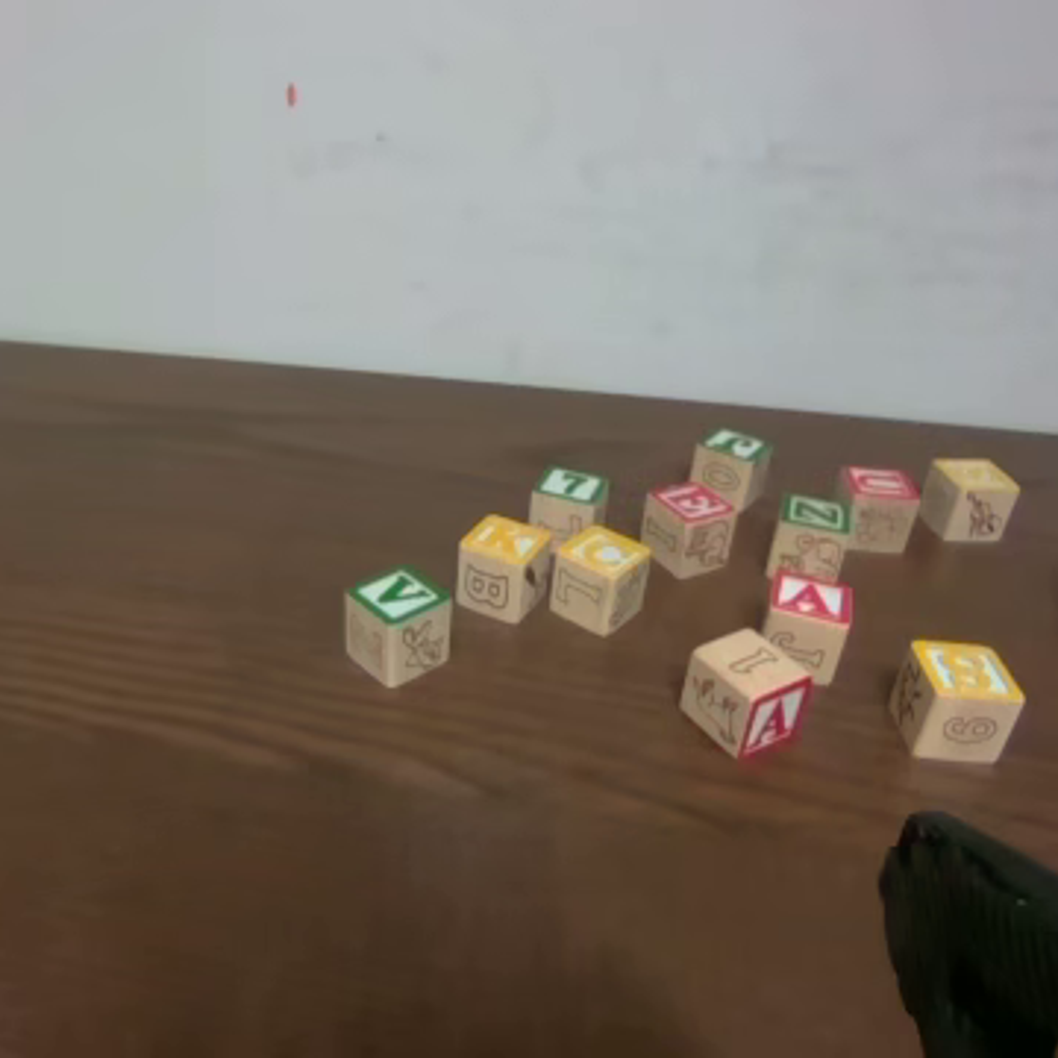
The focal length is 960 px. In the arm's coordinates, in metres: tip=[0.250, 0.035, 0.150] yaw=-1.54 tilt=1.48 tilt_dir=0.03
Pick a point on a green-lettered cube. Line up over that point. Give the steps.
Green-lettered cube: at (809, 545)
Where the gripper would land: below the image
Error right in the image ~ 0.180 m
Error up in the image ~ 0.292 m
Image right, in the arm's axes = (cos(yaw), sin(yaw)) = (cos(-1.54), sin(-1.54)) = (0.031, -1.000)
Image up, in the arm's axes = (-sin(yaw), cos(yaw)) = (1.000, 0.031)
Move = error right * image right + error up * image up = 0.180 * (0.031, -1.000) + 0.292 * (1.000, 0.031) = (0.298, -0.171) m
Goal = tip + move = (0.250, 0.035) + (0.298, -0.171) = (0.548, -0.136) m
Length of the move = sqrt(0.298**2 + (-0.171)**2) = 0.344 m
Already lined up (within 0.02 m)? 0.344 >= 0.02, so no
